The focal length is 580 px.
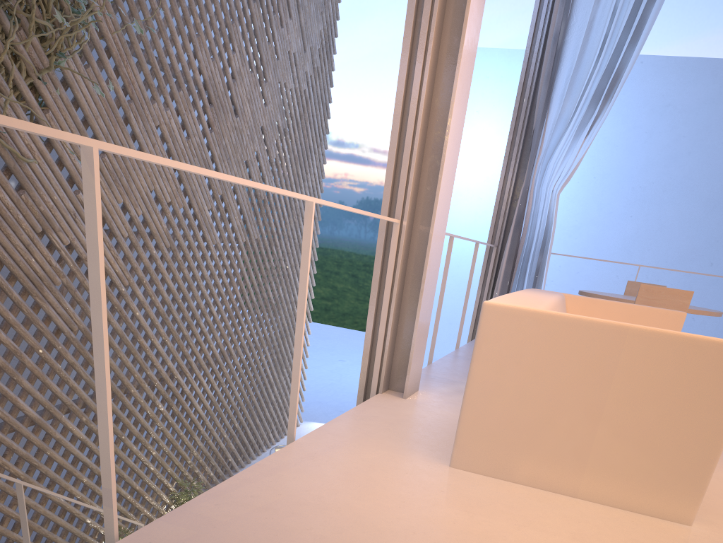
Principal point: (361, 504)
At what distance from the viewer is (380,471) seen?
1.20 metres

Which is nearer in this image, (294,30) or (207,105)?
(207,105)

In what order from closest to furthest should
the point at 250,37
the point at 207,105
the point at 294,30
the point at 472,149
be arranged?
1. the point at 207,105
2. the point at 250,37
3. the point at 294,30
4. the point at 472,149

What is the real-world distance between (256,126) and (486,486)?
362cm

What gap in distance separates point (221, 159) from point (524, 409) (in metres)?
3.12

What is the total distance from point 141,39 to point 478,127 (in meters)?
7.24

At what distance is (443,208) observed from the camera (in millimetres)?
1630

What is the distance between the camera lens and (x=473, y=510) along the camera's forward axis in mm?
1075

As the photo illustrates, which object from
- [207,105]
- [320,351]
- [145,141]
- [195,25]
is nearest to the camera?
[145,141]

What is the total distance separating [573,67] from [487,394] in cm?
269

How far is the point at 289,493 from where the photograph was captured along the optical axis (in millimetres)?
1037

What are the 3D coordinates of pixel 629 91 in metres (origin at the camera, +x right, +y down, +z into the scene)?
(3.54, -5.46, 7.67)

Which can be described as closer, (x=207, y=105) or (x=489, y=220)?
(x=207, y=105)

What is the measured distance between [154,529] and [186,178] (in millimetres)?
2975

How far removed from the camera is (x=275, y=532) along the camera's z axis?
2.95 ft

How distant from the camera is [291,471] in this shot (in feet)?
3.73

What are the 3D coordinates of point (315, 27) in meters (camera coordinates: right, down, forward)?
(-0.34, -3.52, 4.28)

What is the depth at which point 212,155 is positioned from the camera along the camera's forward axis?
334 centimetres

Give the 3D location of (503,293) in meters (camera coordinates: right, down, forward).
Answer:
(0.77, -1.16, 3.18)

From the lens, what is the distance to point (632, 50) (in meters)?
2.74

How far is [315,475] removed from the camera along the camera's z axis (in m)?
1.13

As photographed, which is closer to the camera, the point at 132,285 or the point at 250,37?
the point at 132,285

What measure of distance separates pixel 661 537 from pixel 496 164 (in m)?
9.07
